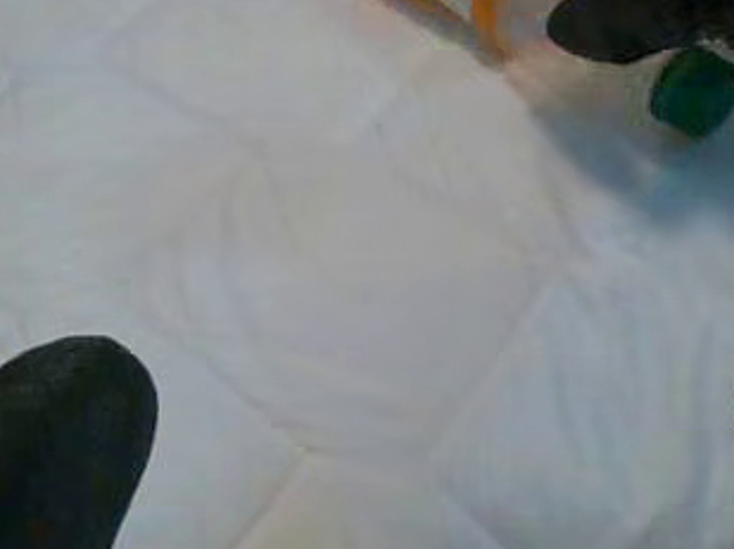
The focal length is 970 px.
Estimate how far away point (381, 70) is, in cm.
39.4
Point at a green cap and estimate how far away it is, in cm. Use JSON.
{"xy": [699, 89], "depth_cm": 33.7}
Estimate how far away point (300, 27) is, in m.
0.413
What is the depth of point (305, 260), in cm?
34.4
